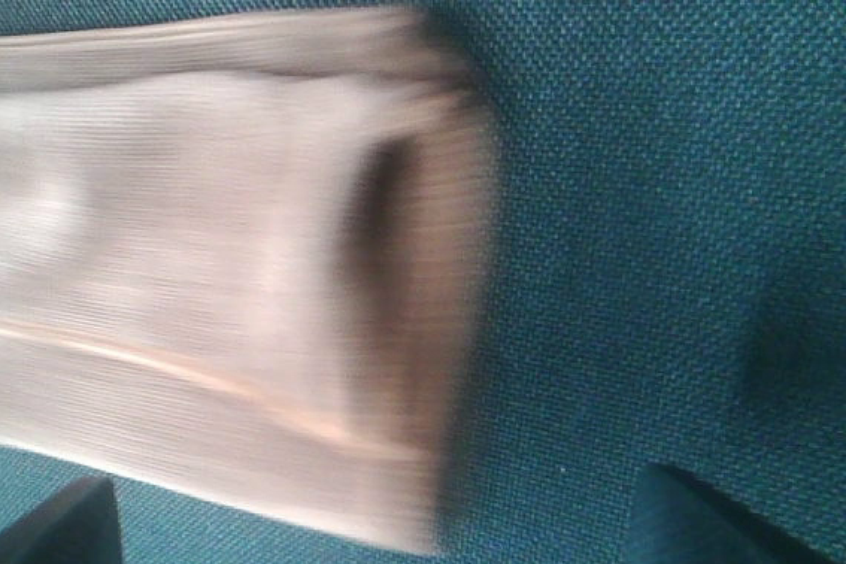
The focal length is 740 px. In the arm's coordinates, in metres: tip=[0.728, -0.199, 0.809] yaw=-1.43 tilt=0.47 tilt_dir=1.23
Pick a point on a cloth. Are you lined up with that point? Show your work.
Cloth: at (664, 317)
Going straight down, the gripper lands at: (482, 418)
Error right in the picture: about 0.040 m
Error up in the picture: about 0.028 m
Picture right, in the arm's axes = (cos(yaw), sin(yaw)) = (cos(-1.43), sin(-1.43)) = (0.140, -0.990)
Picture up, in the arm's axes = (-sin(yaw), cos(yaw)) = (0.990, 0.140)
Move = error right * picture right + error up * picture up = 0.040 * (0.140, -0.990) + 0.028 * (0.990, 0.140) = (0.033, -0.036) m
Target = tip + move = (0.728, -0.199) + (0.033, -0.036) = (0.761, -0.235) m
Length of the move = sqrt(0.033^2 + (-0.036)^2) = 0.049 m
Lined up (within 0.02 m)? 0.049 >= 0.02, so no
